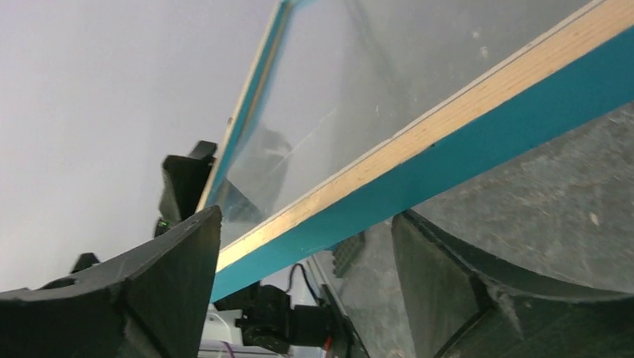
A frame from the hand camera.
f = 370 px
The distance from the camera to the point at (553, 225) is 209 millimetres.
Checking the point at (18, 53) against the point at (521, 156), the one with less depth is the point at (521, 156).
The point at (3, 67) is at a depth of 737 millimetres.
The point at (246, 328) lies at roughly 528 millimetres from the camera.
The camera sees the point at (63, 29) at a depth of 748 millimetres.
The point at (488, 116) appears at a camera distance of 110 millimetres.
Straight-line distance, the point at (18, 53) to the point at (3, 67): 42 millimetres.
